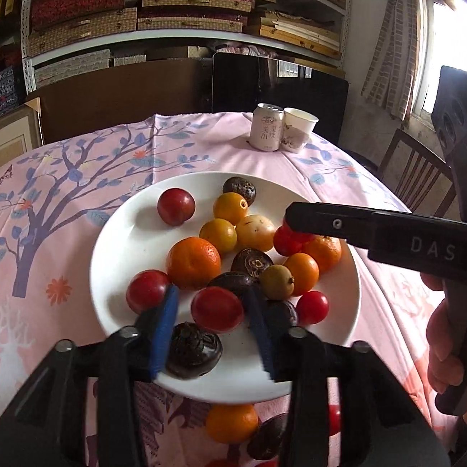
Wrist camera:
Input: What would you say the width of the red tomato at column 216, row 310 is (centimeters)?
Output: Around 3.1 cm.
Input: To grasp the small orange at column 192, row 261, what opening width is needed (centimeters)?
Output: Around 4.4 cm.
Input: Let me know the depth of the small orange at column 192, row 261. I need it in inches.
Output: Around 6.7 in.
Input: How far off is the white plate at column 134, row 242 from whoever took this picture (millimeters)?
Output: Around 218 mm.
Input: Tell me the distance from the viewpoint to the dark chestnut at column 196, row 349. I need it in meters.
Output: Around 0.131 m.
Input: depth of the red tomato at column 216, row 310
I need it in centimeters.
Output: Around 11.9 cm.
